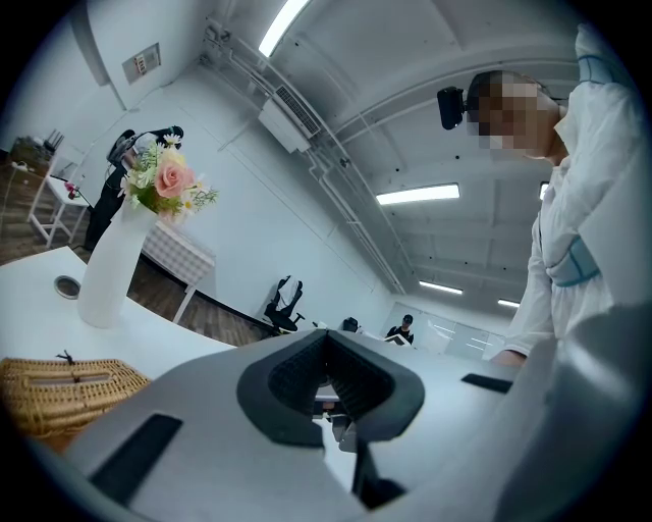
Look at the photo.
Query: Is the spot at (288, 147) more distant from the camera than 1.3 m?
Result: Yes
Query: Find out if the spot at (285, 145) is farther than 0.94 m from the camera
Result: Yes
Query: How far back from the lens is the spot at (313, 267), in m?
Result: Around 3.13 m
Query: depth from camera for the spot at (335, 230)
In m, please.
Result: Around 3.38 m
